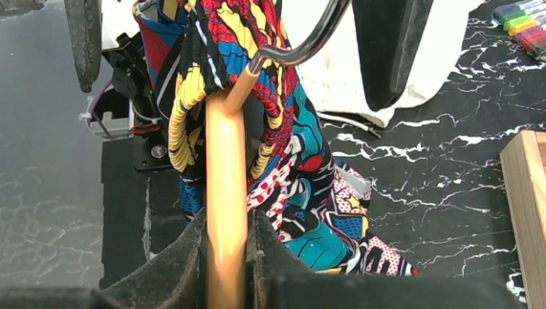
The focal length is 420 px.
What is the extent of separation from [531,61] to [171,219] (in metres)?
0.553

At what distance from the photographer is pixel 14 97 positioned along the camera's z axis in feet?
1.959

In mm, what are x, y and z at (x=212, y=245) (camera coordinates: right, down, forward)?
(-16, 24, 109)

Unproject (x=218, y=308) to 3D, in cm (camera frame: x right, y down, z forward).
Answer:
(-1.4, 3.9, 10.2)

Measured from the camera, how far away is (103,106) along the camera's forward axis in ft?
1.906

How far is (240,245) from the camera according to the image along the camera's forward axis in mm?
108

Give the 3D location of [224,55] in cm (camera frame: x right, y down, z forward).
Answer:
(-1.4, -2.8, 11.7)

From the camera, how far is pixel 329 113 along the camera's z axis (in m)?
0.570

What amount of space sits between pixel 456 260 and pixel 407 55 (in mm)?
397

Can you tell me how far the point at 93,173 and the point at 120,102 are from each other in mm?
116

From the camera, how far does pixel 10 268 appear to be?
459 mm

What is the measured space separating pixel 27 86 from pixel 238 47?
0.611m

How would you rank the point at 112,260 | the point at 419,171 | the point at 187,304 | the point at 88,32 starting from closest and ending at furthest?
the point at 187,304
the point at 88,32
the point at 112,260
the point at 419,171

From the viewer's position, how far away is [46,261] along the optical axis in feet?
1.518

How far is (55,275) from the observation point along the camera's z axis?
454 millimetres

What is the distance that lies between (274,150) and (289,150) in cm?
3.2

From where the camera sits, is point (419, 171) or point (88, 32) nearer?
point (88, 32)

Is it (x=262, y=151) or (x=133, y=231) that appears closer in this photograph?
(x=262, y=151)

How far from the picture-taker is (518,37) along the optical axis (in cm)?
63.3

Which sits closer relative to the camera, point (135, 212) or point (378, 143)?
point (135, 212)

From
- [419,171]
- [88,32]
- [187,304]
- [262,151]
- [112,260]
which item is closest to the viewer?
[187,304]

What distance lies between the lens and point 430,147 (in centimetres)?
54.0

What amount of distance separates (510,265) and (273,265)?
18.18 inches
